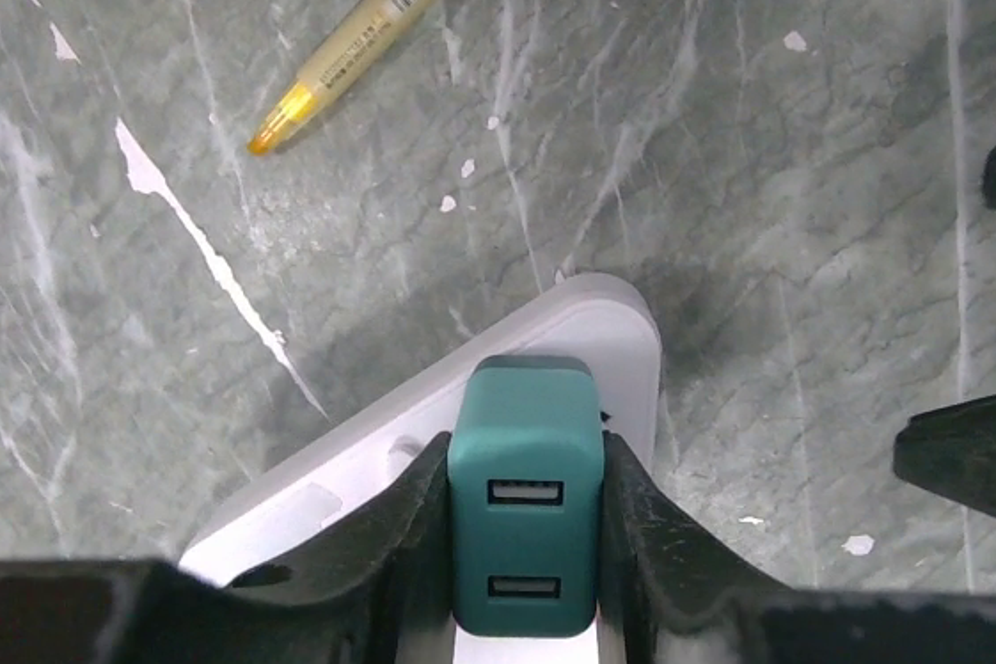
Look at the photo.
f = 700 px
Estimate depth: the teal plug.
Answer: 0.111 m
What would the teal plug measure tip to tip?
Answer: 0.053 m
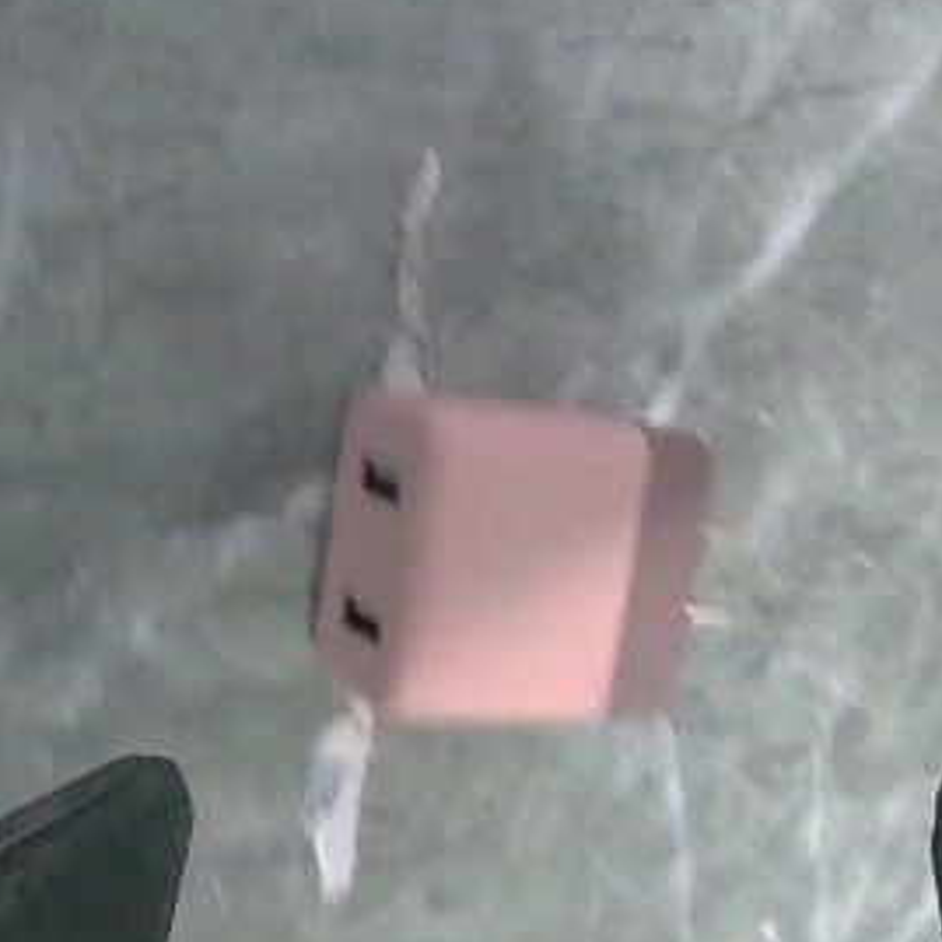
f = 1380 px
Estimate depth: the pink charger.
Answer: 0.172 m
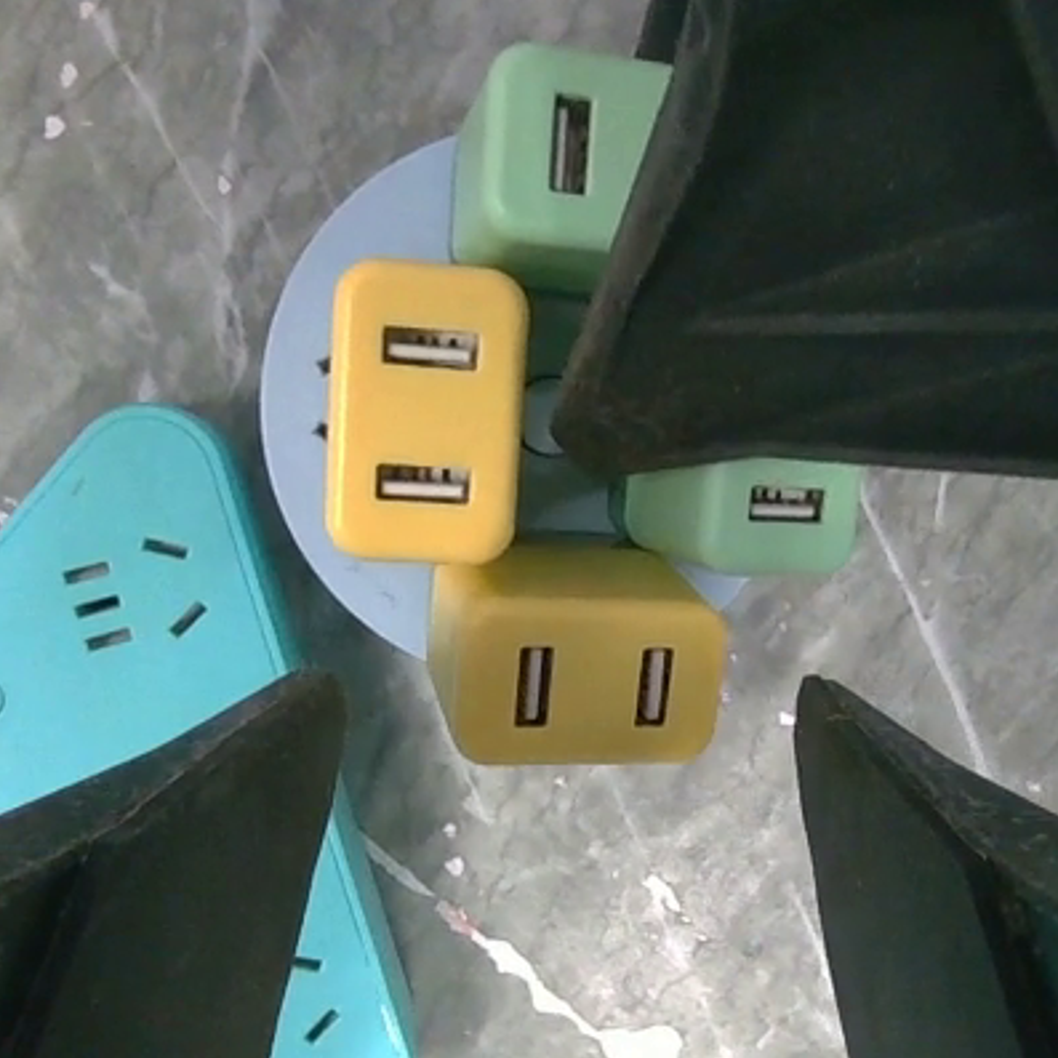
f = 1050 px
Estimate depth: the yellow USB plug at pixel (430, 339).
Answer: 0.136 m
